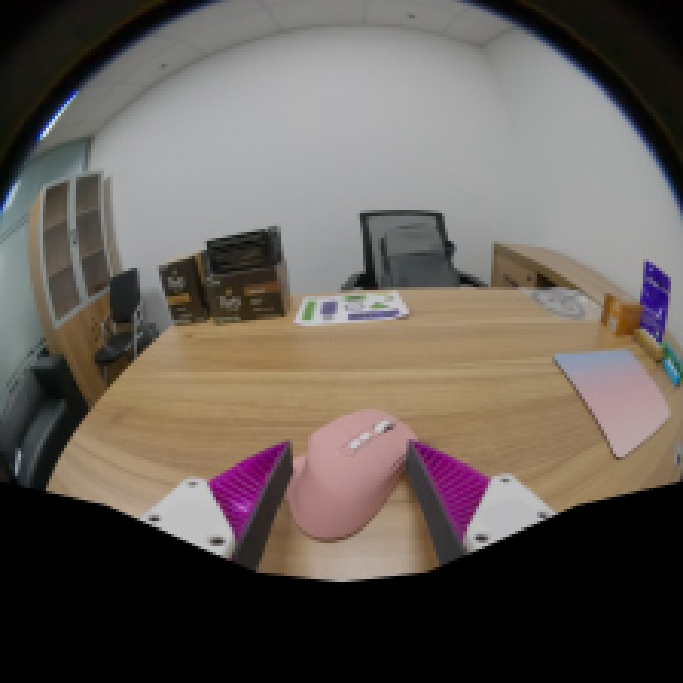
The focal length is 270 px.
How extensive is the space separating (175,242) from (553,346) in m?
2.172

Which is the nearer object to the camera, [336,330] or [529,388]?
[529,388]

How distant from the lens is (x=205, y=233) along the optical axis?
1.585 m

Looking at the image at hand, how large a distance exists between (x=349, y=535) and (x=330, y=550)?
1.8 cm

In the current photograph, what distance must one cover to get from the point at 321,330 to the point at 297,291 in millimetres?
1397

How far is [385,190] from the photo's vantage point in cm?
143.3

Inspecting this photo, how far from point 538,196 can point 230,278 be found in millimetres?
2057

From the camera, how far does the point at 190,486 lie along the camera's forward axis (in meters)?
0.087

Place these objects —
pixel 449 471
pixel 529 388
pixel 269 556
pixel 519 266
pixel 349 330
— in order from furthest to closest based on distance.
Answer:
pixel 519 266 → pixel 349 330 → pixel 529 388 → pixel 269 556 → pixel 449 471

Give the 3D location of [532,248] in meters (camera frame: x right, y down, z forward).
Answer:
(1.049, -0.510, 1.123)

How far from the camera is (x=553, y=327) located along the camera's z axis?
14.79 inches

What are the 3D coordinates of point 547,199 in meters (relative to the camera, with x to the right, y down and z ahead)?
(1.466, -1.008, 1.238)

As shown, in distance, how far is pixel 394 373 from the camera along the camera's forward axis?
1.040 ft

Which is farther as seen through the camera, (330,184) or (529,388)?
(330,184)

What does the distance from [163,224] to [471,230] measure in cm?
221.5

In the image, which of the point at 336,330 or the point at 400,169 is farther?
the point at 400,169

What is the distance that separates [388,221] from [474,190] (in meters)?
0.771

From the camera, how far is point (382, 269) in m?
1.197

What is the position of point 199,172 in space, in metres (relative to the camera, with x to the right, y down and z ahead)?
(-0.986, -1.169, 1.364)

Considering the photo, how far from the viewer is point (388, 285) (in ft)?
3.587

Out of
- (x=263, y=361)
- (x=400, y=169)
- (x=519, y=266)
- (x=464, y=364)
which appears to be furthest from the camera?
(x=400, y=169)

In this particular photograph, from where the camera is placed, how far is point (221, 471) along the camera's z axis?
0.205 metres

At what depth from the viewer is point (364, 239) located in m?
1.189
